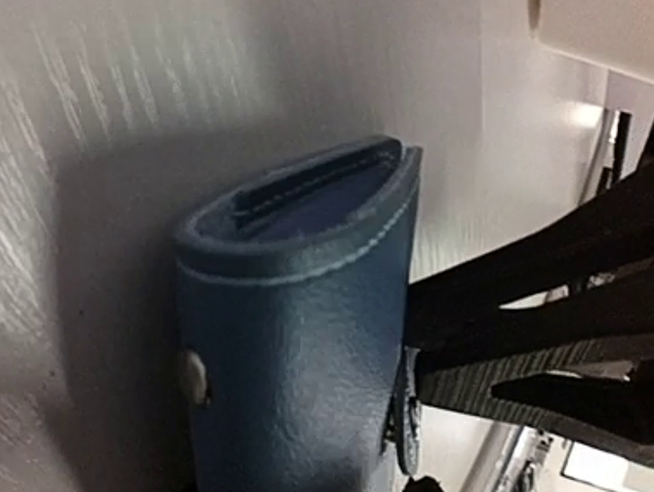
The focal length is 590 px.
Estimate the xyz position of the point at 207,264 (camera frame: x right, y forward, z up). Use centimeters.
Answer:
(-1.3, 6.4, -0.2)

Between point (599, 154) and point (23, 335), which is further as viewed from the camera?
point (599, 154)

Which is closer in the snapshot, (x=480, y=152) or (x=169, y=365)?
(x=169, y=365)

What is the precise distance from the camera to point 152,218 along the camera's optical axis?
73mm

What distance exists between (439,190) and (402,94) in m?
0.04

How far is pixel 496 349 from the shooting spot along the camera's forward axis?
4.22 inches

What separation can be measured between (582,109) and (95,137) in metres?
0.41

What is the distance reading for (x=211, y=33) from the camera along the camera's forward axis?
0.07m

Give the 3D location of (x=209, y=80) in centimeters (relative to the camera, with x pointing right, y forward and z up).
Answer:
(-1.6, 7.5, 2.2)

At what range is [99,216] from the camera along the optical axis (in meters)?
0.07

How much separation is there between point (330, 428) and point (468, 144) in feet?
0.40

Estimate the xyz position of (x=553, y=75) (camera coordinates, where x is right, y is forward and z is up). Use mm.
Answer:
(114, 272, 84)

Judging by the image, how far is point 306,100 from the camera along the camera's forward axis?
0.313 ft

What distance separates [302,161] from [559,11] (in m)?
0.17

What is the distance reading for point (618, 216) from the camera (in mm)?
115

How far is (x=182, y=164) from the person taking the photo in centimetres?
7.5

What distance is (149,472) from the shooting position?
85 millimetres

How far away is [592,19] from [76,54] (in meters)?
0.20

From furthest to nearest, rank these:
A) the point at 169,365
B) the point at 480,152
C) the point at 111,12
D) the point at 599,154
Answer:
the point at 599,154 > the point at 480,152 > the point at 169,365 > the point at 111,12

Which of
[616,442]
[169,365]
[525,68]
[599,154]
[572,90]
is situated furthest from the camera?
[599,154]

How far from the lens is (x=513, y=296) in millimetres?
119

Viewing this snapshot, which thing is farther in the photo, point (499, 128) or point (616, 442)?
point (499, 128)
